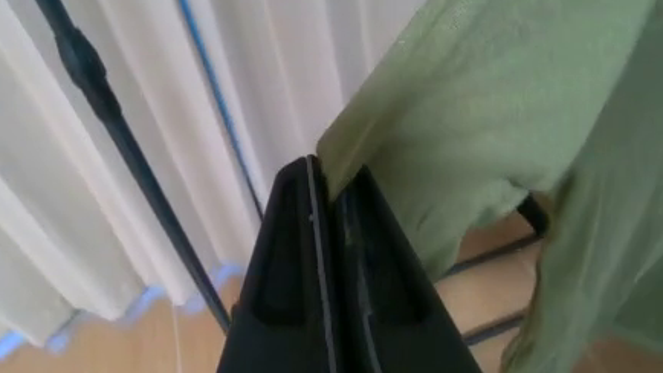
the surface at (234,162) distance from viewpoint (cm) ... 84
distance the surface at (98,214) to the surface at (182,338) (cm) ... 42
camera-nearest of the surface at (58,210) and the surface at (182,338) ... surface at (58,210)
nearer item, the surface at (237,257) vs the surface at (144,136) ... surface at (144,136)
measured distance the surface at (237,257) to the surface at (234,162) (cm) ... 32
